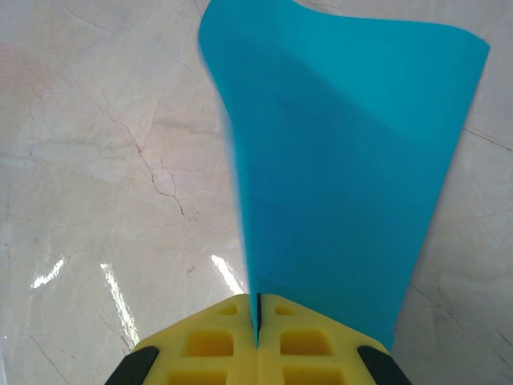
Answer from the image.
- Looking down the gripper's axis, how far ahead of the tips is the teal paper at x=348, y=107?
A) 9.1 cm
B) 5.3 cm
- B
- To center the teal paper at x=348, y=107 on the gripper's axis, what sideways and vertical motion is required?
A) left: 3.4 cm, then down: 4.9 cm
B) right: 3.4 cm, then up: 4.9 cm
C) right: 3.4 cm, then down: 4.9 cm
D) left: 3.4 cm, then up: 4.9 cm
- B
